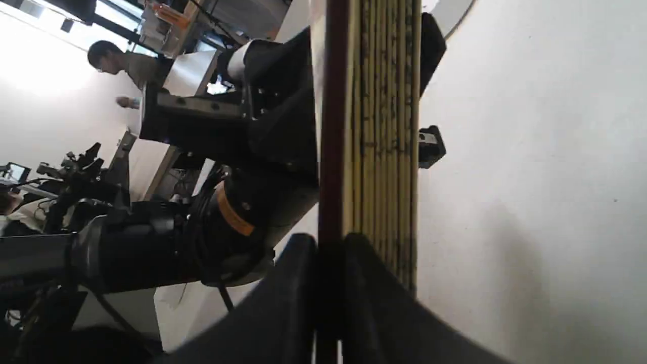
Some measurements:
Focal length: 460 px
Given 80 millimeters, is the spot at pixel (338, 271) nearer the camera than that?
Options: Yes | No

No

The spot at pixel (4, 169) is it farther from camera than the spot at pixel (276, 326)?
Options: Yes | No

Yes

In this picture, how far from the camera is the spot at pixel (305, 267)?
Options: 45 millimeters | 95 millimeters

95 millimeters

